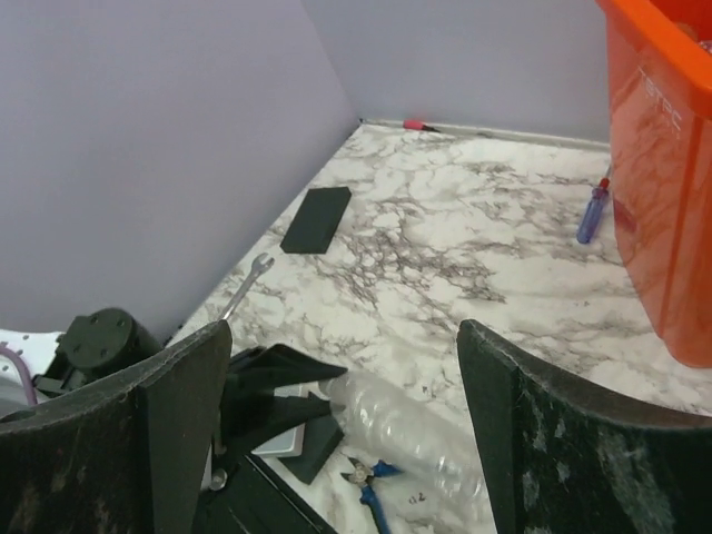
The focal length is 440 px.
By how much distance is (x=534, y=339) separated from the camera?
578mm

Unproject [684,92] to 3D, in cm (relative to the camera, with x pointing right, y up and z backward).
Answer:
(19.0, 10.3, -25.1)

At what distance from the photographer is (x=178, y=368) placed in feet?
0.350

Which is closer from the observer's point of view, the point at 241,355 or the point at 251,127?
the point at 241,355

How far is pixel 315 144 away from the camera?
3.442 ft

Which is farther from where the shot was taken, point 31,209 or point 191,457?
point 31,209

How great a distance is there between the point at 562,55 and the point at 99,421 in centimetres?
78.4

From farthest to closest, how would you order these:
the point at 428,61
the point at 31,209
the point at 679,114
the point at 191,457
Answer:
the point at 428,61 > the point at 31,209 > the point at 679,114 > the point at 191,457

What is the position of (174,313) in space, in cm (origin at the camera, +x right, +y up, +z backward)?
(-38.8, -9.0, -91.0)

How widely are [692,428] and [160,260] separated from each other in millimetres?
919

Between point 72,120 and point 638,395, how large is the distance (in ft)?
2.893

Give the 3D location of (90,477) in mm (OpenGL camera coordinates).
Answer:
(-45, -35, -72)

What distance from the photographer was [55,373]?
1.374 ft

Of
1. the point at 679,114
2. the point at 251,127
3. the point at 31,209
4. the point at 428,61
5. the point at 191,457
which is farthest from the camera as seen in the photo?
the point at 251,127

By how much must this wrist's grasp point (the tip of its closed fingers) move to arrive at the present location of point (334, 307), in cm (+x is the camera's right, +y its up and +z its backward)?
(-3.7, -4.5, -60.3)

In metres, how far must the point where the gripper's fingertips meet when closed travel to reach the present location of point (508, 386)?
0.067

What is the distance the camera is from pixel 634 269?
1.778ft

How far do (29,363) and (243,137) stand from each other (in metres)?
0.612

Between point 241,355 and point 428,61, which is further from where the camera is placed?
point 428,61

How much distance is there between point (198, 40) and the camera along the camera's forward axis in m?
0.785

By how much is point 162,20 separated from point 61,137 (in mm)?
260

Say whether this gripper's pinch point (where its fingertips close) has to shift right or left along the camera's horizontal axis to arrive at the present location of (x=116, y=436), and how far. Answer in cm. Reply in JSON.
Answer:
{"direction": "left", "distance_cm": 3.9}

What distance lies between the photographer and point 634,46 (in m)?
0.305

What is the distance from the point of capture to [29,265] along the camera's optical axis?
27.54 inches

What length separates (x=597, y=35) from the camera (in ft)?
2.020

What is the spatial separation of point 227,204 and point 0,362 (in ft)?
1.821

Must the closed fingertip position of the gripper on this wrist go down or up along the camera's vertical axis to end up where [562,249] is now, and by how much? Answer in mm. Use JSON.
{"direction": "up", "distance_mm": 50}
